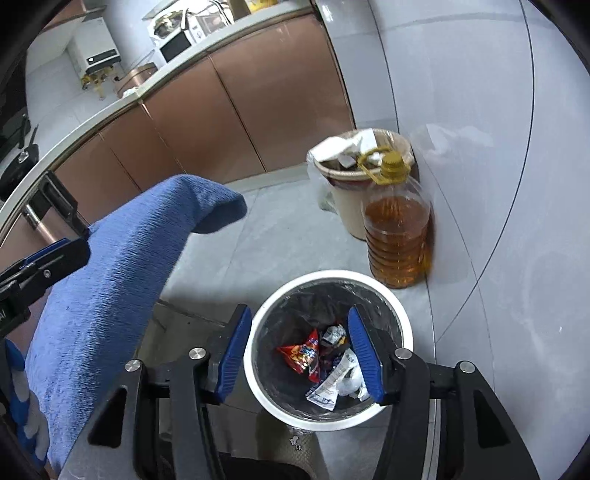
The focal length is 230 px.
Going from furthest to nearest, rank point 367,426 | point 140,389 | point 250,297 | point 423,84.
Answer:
point 250,297, point 367,426, point 423,84, point 140,389

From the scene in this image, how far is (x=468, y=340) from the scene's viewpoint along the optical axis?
0.25 m

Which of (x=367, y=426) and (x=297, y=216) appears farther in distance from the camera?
(x=297, y=216)

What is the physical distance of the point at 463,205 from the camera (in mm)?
258

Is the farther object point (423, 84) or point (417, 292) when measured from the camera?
point (417, 292)

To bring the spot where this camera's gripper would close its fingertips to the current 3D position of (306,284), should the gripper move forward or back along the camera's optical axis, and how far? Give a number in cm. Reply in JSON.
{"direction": "forward", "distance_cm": 24.3}

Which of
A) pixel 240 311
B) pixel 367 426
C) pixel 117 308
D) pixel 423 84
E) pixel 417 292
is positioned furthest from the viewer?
pixel 417 292

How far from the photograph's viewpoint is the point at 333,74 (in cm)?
64.0

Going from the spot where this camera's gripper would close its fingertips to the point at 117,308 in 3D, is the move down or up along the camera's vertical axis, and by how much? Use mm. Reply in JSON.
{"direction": "down", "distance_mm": 31}

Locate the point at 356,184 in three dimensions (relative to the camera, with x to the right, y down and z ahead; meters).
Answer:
(0.134, -0.159, 0.512)

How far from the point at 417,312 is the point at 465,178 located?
39.5cm

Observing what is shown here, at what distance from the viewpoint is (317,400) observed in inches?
13.06

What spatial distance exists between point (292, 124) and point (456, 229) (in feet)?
2.53

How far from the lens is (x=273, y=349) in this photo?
0.37 meters

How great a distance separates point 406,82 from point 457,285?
43.7 cm

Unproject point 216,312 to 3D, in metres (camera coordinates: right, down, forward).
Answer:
(-0.286, 0.211, 0.727)

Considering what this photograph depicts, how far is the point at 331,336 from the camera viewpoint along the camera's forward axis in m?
0.43

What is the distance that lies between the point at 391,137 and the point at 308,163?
0.29 m

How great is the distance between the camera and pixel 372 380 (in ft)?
0.23

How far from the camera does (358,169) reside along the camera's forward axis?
1.952ft

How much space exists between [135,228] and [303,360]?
0.36m

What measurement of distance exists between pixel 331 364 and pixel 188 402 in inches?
15.88

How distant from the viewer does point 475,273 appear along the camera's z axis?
23.4cm

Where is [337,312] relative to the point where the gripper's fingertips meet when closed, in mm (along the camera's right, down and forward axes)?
(71, 78, 285)

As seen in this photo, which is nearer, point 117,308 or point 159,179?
point 117,308

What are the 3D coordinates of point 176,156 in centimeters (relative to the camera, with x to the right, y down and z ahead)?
(-64.4, -49.3, 98.9)

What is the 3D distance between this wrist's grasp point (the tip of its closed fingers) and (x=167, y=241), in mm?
259
